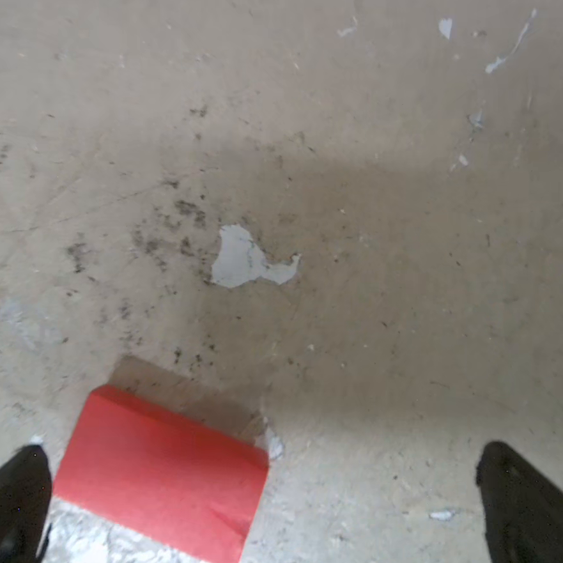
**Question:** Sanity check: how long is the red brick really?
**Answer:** 5.9 centimeters.

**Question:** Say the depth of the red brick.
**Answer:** 13.0 centimeters.

